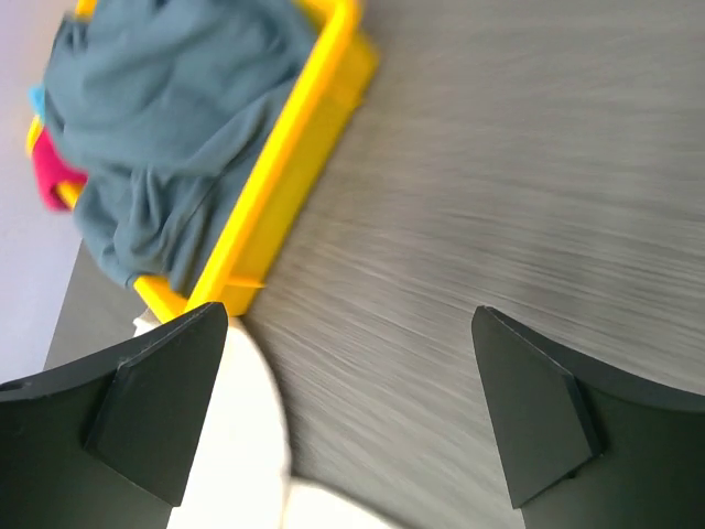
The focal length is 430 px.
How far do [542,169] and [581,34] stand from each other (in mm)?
75

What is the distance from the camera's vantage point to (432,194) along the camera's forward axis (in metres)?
0.263

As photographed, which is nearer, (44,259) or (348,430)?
(348,430)

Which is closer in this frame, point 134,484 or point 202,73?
point 134,484

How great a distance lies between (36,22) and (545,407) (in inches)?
24.04

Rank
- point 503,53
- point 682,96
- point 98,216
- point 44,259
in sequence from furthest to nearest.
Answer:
point 44,259 > point 98,216 > point 503,53 > point 682,96

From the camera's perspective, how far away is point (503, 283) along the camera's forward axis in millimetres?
233

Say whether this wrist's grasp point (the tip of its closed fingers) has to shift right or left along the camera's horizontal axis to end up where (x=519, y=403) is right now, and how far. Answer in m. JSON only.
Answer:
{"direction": "right", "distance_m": 0.045}

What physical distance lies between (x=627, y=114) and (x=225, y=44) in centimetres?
24.7

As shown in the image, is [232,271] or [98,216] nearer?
[232,271]

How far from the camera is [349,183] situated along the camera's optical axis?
29.7 centimetres

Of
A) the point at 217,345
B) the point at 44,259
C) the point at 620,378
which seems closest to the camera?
the point at 620,378

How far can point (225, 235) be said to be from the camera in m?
0.269

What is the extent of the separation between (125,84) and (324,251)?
0.191 metres

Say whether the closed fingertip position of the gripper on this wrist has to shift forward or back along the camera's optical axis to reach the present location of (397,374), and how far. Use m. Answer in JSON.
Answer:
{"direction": "forward", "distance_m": 0.111}

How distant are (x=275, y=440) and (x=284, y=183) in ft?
0.569

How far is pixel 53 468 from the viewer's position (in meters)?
0.066

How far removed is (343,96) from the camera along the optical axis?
0.928 feet

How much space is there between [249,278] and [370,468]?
0.494 ft

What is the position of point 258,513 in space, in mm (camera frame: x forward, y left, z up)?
(301, 67, -175)

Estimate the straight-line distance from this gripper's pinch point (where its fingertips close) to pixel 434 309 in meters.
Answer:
0.115

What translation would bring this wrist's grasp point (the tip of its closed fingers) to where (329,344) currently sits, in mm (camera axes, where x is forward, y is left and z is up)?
(139, 13, -36)

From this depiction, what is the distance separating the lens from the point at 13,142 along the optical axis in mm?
483

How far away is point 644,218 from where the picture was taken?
7.95 inches

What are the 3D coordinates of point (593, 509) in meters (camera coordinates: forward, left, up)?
(0.078, -0.044, -0.045)

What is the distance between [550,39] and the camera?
0.777ft

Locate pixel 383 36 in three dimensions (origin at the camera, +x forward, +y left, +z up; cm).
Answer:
(29.8, -2.1, 15.8)
